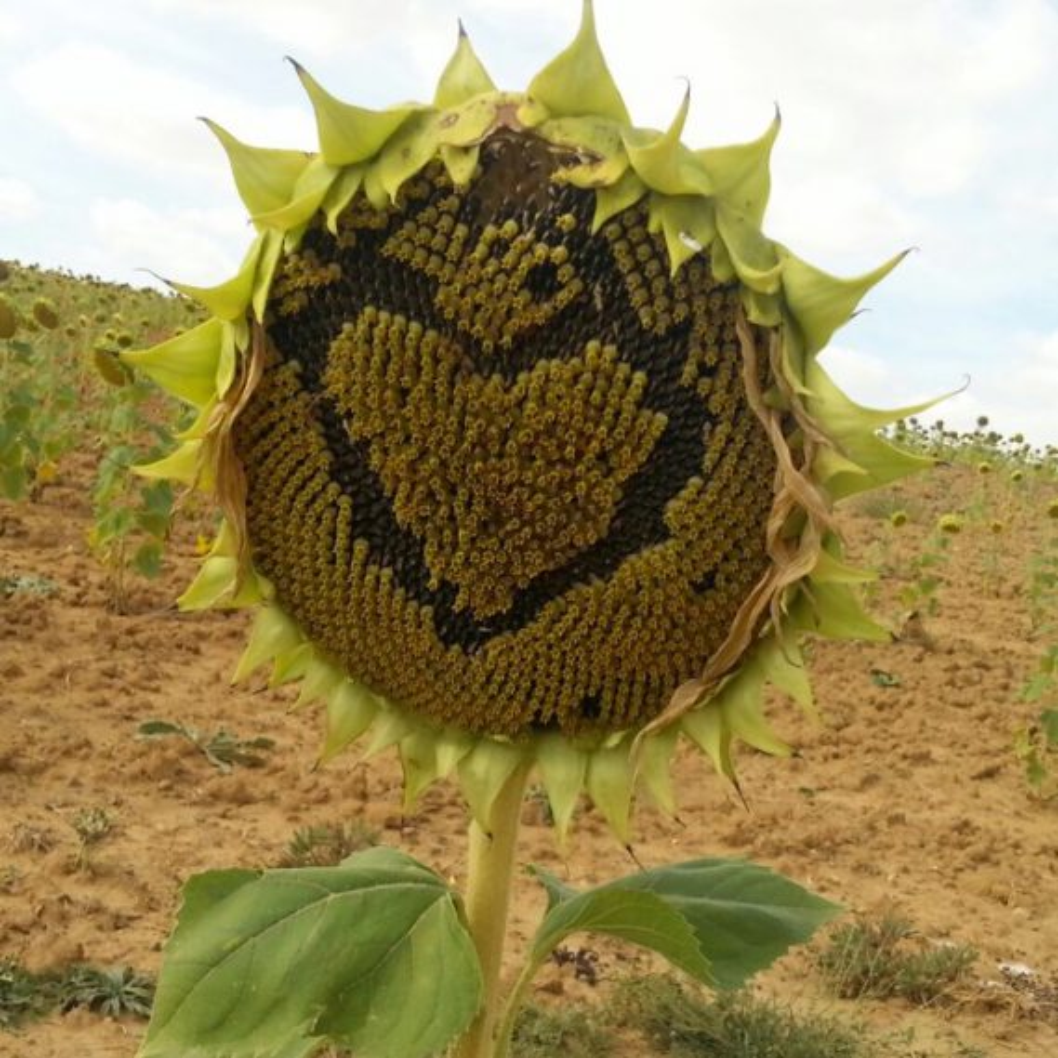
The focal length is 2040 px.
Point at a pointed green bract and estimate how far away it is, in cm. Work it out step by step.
Pixel: (350, 125)
Edges: (294, 67), (387, 140)
Size in the image = √((387 − 294)² + (140 − 67)²) = 118 px
Physical size ≈ 3.6 cm
Distance from the camera = focal length × physical size / size in the image = 2040 × 3.6 / 118 = 62.2 cm
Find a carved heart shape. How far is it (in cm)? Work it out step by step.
Pixel: (489, 449)
Edges: (326, 378), (616, 504)
Size in the image = √((616 − 326)² + (504 − 378)²) = 316 px
Physical size ≈ 9.8 cm
Distance from the camera = focal length × physical size / size in the image = 2040 × 9.8 / 316 = 63.3 cm
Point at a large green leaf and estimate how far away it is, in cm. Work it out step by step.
Pixel: (705, 912)
Edges: (549, 908), (828, 919)
Size in the image = √((828 − 549)² + (919 − 908)²) = 279 px
Physical size ≈ 10.7 cm
Distance from the camera = focal length × physical size / size in the image = 2040 × 10.7 / 279 = 78.2 cm
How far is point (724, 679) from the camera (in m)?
0.65
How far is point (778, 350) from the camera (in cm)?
60.9
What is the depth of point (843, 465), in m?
0.60
